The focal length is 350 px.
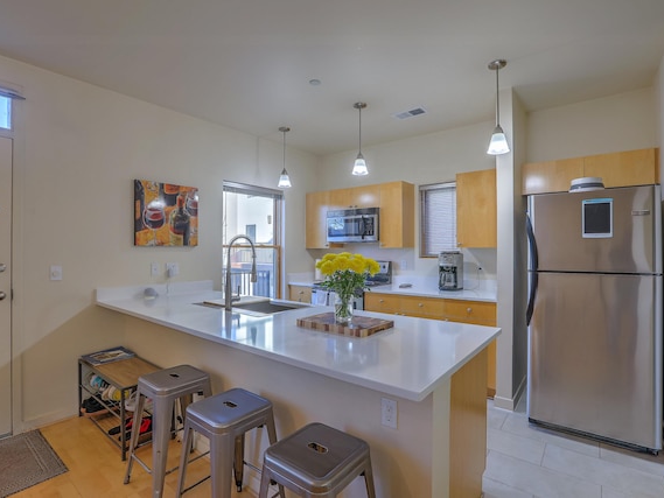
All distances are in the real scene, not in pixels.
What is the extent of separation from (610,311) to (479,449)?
1.40 metres

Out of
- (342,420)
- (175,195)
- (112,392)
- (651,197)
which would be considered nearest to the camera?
(342,420)

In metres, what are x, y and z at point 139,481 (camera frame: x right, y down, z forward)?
(-1.13, 1.37, 2.11)

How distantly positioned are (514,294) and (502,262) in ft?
0.93

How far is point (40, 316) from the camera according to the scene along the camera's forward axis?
2.75 meters

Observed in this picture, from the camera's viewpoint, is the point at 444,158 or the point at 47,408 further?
the point at 444,158

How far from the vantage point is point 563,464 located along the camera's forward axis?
2192 millimetres

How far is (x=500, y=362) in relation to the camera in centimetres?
297

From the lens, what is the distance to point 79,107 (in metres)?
2.92

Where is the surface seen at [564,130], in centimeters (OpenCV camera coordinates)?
(221, -113, 326)

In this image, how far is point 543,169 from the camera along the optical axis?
10.1 feet

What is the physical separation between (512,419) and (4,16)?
4.41 m

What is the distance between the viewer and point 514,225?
2.97 meters

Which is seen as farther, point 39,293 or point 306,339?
point 39,293

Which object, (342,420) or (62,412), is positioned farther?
(62,412)

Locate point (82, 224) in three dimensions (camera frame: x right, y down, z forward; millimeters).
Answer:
(-2037, -200, 2940)

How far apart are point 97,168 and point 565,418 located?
418 cm

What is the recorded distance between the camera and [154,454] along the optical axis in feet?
6.01

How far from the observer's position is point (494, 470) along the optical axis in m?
2.14

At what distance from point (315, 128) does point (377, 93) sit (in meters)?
1.09

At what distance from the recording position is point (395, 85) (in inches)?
114

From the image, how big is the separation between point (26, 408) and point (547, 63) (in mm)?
4633

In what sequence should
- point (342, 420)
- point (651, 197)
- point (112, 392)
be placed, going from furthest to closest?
1. point (112, 392)
2. point (651, 197)
3. point (342, 420)
